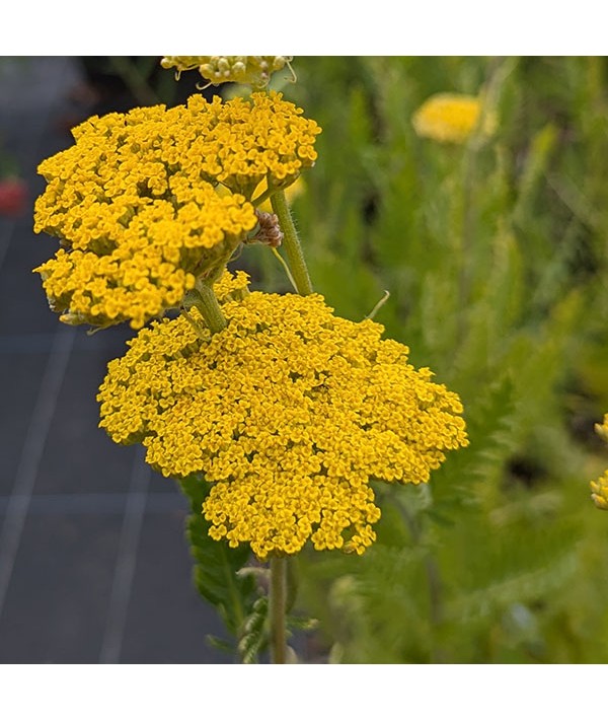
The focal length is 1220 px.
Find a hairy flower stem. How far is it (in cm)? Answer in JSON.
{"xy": [292, 243], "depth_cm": 31.2}
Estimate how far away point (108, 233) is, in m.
0.284
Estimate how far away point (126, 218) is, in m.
0.286
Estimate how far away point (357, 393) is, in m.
0.312
